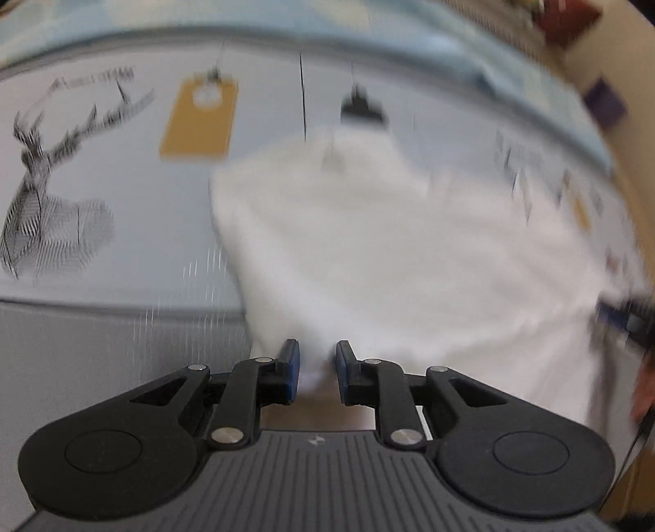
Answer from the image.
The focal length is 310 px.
[INFO] point x=198, y=522 camera range (cm): 3.5
[INFO] the printed bed sheet at x=135, y=192 camera range (cm): 19.2
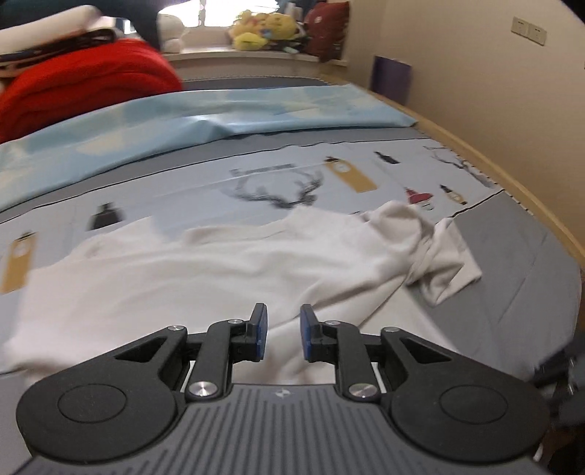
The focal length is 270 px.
[INFO] the red blanket at x=84, y=87 camera range (cm): 44.4
[INFO] the pale blue printed cover at x=268, y=114 camera range (cm): 69.6
